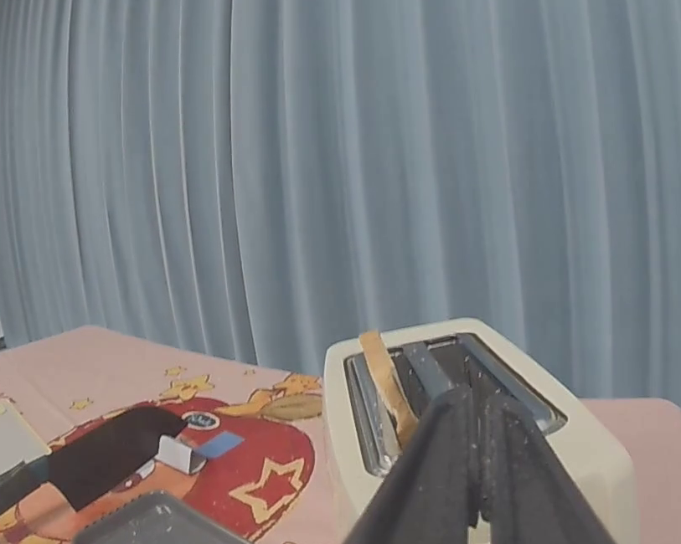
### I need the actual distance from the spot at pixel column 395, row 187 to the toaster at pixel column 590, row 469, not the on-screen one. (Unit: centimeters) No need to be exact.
96 cm

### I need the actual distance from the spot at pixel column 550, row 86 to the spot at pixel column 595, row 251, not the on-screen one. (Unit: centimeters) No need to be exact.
39 cm

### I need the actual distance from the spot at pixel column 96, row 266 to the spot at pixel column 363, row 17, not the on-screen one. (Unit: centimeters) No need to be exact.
167 cm

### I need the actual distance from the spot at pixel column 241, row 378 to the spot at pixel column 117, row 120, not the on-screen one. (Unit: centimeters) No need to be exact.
145 cm

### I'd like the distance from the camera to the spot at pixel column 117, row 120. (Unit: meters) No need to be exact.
1.69 m

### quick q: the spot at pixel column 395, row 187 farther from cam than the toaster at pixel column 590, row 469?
Yes

